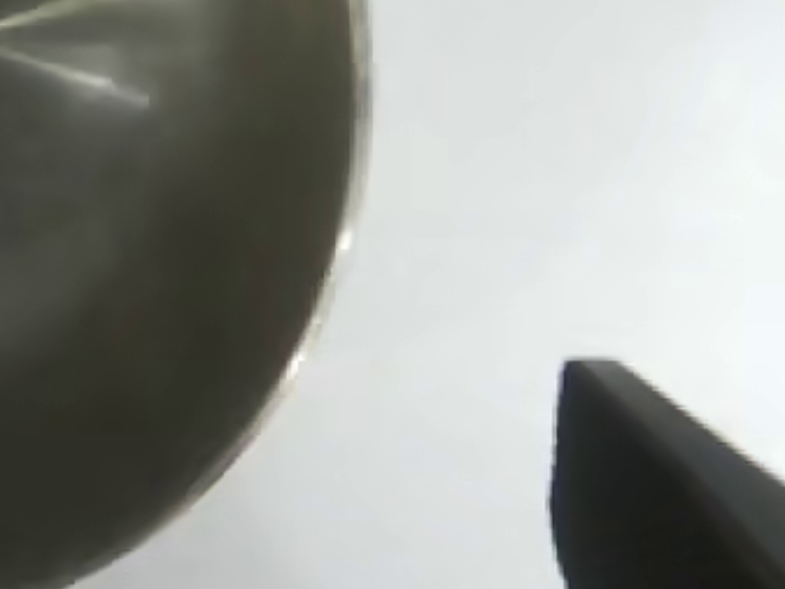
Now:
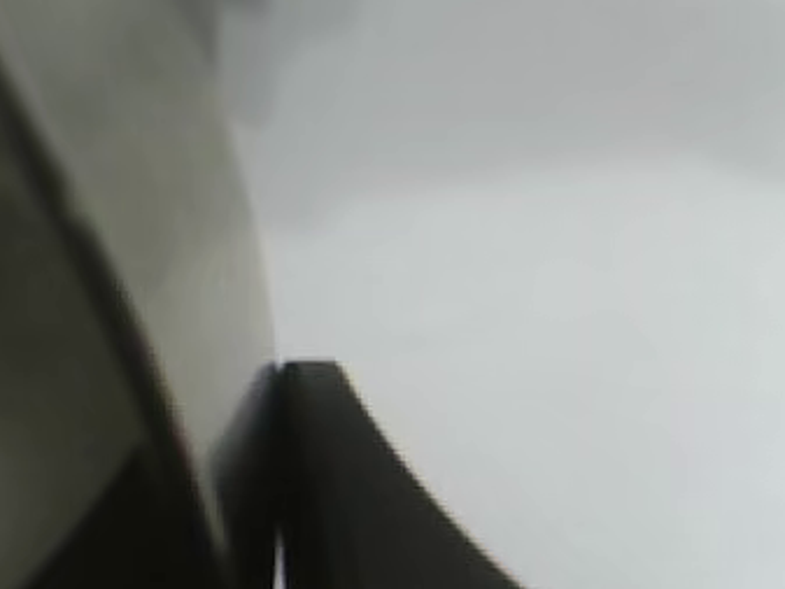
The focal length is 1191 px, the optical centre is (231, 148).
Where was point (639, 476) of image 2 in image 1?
[444, 150]
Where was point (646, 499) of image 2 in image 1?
[449, 166]
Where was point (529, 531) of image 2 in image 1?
[381, 203]
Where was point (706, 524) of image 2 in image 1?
[486, 177]
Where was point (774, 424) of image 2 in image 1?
[517, 101]
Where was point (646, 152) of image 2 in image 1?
out of view
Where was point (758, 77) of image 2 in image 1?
out of view
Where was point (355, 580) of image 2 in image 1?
on the gripper
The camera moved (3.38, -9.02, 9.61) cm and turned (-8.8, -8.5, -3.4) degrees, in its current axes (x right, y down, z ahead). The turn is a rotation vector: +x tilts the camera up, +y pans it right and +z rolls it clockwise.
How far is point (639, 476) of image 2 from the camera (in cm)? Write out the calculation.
Match in image 1: (444, 150)
Lens distortion: small
Without the rotation = (444, 150) rotated by (8.8, 8.5, 3.4) degrees = (642, -19)
Shift in y = -19 - 476 = -495 px
Pixels from centre = -19 - 148 = -167 px
Depth = (focal length * move down - pixels from centre * move ahead) / shift = (1191 * (-9.02) - (-167) * 9.61) / (-495) = (-10742.82 - (-1604.87)) / (-495) = -9137.95 / (-495) = 18.5 cm
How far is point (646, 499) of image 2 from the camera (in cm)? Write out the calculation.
Match in image 1: (449, 166)
Lens distortion: small
Without the rotation = (449, 166) rotated by (8.8, 8.5, 3.4) degrees = (645, -2)
Shift in y = -2 - 499 = -501 px
Pixels from centre = -2 - 148 = -150 px
Depth = (focal length * move down - pixels from centre * move ahead) / shift = (1191 * (-9.02) - (-150) * 9.61) / (-501) = (-10742.82 - (-1441.5)) / (-501) = -9301.32 / (-501) = 18.6 cm
